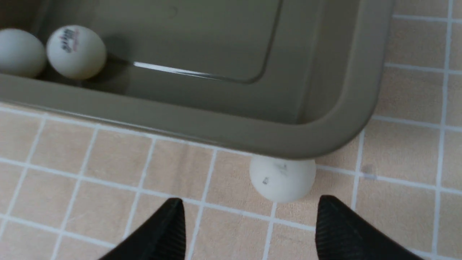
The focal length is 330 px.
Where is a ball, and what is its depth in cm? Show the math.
Pixel: (76, 47)
Edge pixels: (76, 25), (76, 79)
Span in the image = 79 - 25 = 54 px
Physical span ≈ 3.7 cm
Depth = focal length × physical span / span in the image = 330 × 3.7 / 54 = 22.6 cm
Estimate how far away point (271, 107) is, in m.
0.227
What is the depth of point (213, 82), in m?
0.238
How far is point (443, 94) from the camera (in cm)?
21.2
